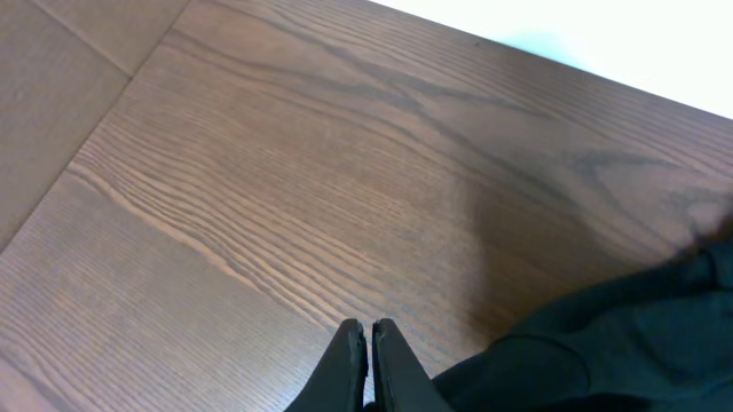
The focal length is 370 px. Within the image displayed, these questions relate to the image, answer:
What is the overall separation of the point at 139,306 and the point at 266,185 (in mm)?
178

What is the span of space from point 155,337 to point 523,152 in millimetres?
409

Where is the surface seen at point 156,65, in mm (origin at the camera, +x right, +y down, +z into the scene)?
(-270, -178, 467)

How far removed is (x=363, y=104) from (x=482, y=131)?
13.0 cm

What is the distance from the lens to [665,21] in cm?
29.9

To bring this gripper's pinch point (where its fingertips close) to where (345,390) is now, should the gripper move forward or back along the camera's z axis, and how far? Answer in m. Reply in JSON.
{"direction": "back", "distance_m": 0.035}

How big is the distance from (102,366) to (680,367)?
0.51 metres

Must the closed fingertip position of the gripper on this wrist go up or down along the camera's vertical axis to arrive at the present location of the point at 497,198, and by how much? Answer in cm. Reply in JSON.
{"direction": "up", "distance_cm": 4.1}

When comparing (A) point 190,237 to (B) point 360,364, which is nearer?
(B) point 360,364

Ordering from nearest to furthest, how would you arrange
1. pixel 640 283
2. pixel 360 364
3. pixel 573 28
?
pixel 360 364
pixel 640 283
pixel 573 28

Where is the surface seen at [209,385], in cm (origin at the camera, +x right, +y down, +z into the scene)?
(-15.0, 16.7, 34.6)

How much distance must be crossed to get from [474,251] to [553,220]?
0.08m

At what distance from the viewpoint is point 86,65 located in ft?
1.37

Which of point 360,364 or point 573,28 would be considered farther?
point 573,28

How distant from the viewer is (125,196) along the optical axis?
0.42m

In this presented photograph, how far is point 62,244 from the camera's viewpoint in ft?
1.35

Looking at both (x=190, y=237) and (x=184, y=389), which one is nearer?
(x=184, y=389)

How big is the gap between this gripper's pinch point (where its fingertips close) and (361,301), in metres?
0.26

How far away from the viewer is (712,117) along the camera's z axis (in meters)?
0.35

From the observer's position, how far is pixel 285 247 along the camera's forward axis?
37.4cm

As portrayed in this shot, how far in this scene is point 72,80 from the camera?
411mm

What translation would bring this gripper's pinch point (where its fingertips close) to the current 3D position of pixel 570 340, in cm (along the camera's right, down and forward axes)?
(15.5, 6.9, 18.7)

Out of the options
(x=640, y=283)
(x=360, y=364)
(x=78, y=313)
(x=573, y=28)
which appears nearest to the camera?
(x=360, y=364)

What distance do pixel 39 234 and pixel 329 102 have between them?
0.36 m

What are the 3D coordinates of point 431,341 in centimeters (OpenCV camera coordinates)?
(5.5, 12.0, 33.0)

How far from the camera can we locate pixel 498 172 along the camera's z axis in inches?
14.39

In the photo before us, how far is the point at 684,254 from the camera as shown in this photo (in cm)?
32.1
